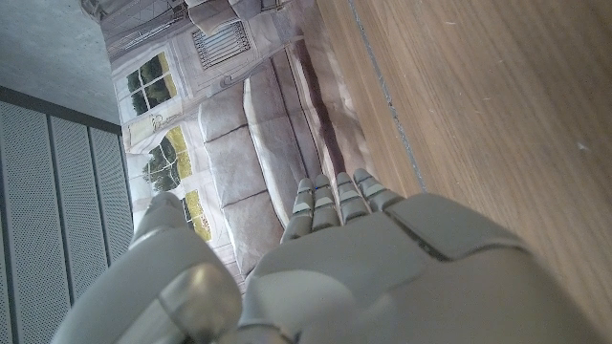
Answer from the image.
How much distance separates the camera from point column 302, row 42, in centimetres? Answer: 66.7
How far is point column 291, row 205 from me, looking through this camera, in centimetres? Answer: 60.7
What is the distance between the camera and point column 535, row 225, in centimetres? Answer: 16.4
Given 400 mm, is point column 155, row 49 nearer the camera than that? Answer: no
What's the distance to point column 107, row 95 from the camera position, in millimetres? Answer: 1286
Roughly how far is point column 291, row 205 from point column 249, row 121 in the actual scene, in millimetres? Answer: 254
